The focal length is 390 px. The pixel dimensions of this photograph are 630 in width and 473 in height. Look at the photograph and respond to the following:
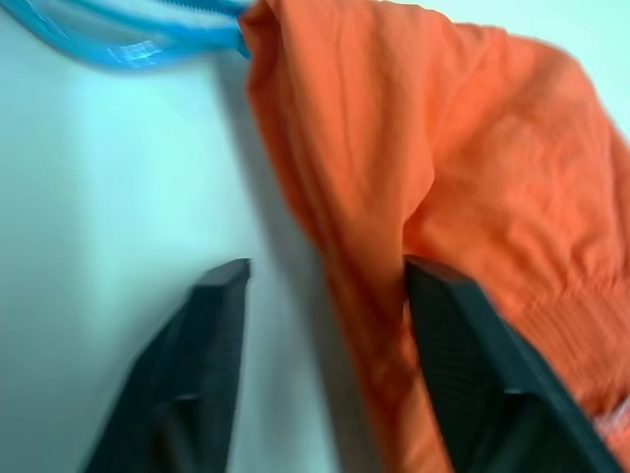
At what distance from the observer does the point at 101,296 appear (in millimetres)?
90

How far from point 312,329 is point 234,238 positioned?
0.033 m

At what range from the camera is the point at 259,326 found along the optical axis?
0.103 meters

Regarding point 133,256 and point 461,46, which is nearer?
point 133,256

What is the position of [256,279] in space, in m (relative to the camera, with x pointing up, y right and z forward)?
(-0.012, -0.014, 0.107)

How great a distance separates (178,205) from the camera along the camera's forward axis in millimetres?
107

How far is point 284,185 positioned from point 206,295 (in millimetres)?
47

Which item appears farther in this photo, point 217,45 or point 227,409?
point 217,45

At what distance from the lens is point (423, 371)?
8.6 cm

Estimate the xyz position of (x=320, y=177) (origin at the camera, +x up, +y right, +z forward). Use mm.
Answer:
(15, 3, 103)

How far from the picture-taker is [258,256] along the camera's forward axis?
0.110m

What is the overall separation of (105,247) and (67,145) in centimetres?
2.9

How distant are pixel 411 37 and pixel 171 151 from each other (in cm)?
7.8

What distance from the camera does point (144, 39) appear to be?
0.394 ft

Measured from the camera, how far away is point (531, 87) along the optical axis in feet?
0.490

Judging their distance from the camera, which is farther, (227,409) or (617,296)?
(617,296)

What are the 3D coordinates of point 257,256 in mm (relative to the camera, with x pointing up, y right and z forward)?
(-6, -14, 110)

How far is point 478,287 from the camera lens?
0.075m

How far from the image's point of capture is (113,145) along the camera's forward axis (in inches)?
4.16

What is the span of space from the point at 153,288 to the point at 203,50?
0.080m
